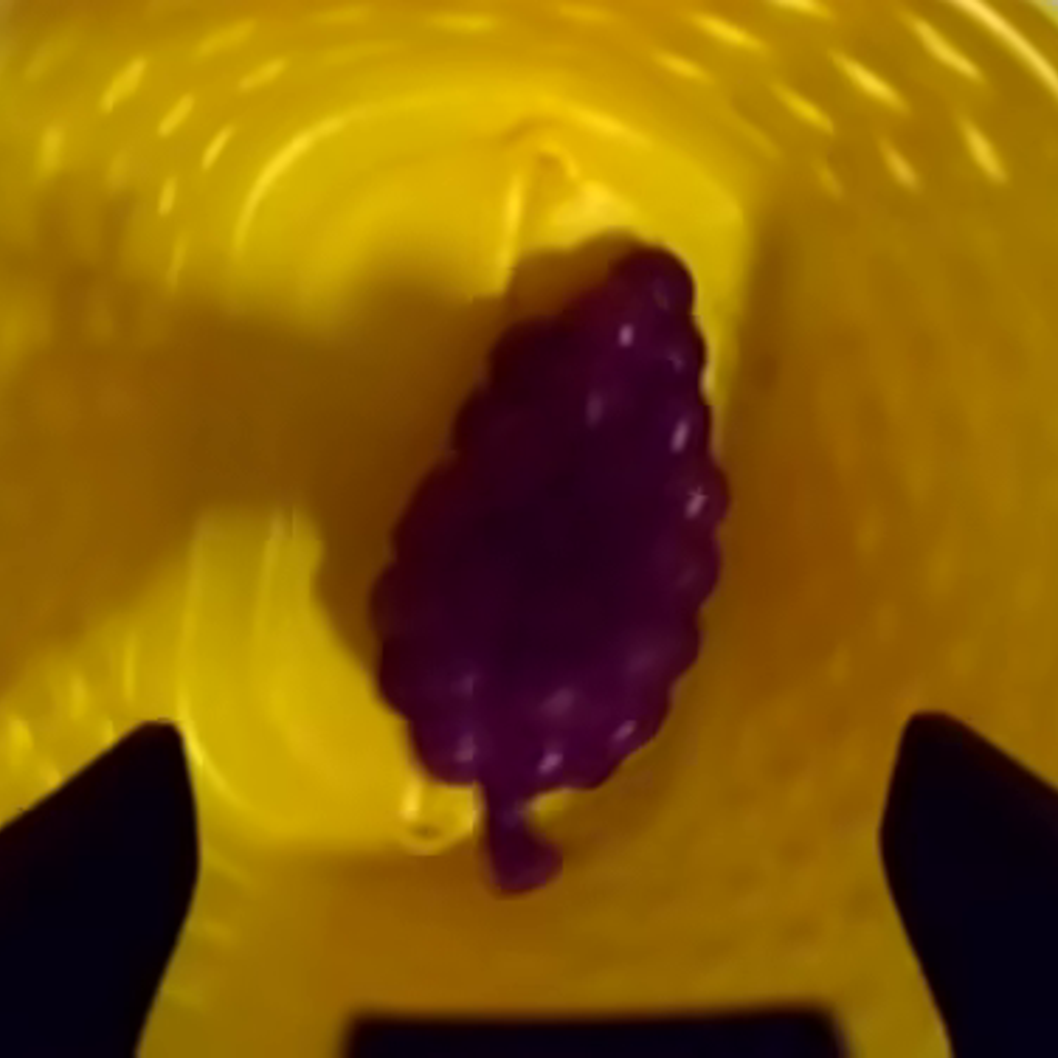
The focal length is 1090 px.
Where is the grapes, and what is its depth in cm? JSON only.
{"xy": [555, 578], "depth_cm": 23.4}
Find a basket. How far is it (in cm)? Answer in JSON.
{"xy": [80, 339], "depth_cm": 18.5}
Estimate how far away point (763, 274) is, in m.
0.244
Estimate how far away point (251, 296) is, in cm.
23.6
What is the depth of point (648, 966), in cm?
23.7
